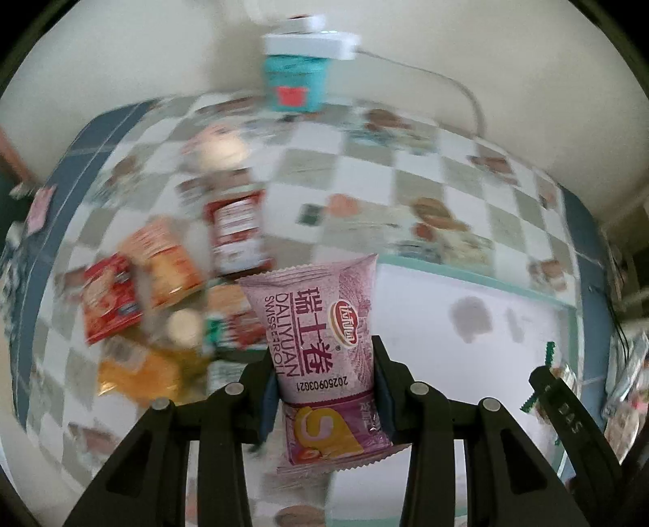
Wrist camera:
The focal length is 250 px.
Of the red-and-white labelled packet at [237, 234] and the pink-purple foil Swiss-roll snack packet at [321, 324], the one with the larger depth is the red-and-white labelled packet.
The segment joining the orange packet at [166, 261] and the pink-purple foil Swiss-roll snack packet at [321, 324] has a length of 16.1 centimeters.
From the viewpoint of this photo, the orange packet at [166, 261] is 17.9 centimeters away.
